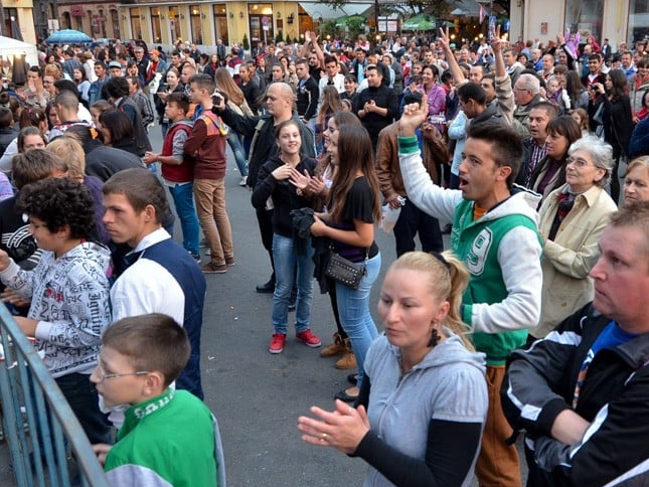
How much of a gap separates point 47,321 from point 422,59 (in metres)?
13.4

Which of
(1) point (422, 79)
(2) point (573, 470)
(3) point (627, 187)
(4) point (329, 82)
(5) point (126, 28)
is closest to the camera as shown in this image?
(2) point (573, 470)

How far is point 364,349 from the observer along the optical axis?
4.39 metres

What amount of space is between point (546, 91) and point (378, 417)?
8.24 m

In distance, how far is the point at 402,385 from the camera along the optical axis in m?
2.17

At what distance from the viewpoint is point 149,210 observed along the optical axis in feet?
9.96

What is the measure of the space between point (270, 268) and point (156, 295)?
14.3 feet

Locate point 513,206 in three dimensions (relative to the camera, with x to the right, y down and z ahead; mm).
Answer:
(823, -159, 2762)

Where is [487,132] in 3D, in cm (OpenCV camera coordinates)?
(72, -49, 280)

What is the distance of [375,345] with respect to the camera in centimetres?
238

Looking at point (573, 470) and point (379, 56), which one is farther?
point (379, 56)

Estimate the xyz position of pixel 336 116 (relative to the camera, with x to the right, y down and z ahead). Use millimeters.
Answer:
(97, -998, 5068)

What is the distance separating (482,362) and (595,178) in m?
1.86

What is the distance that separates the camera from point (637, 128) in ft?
22.1

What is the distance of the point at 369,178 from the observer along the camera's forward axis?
4277 mm

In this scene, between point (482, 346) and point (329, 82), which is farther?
point (329, 82)

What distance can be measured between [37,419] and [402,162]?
212 cm

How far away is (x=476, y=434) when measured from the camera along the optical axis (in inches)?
80.7

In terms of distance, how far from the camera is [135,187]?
3.01 meters

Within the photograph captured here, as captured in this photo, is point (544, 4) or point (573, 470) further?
point (544, 4)

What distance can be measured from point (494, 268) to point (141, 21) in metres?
58.7

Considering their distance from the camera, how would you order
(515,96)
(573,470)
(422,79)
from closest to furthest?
1. (573,470)
2. (515,96)
3. (422,79)

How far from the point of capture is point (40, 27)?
214 ft
